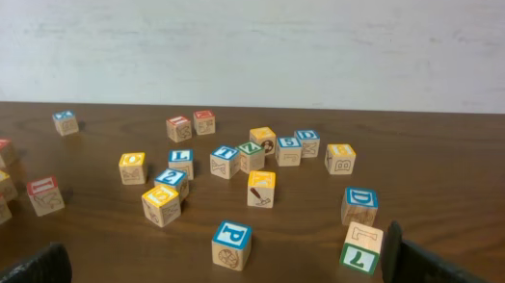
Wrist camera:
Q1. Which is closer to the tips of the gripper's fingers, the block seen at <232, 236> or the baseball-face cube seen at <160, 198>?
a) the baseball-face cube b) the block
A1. b

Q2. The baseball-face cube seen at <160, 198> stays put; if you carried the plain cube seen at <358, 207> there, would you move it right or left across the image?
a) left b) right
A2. a

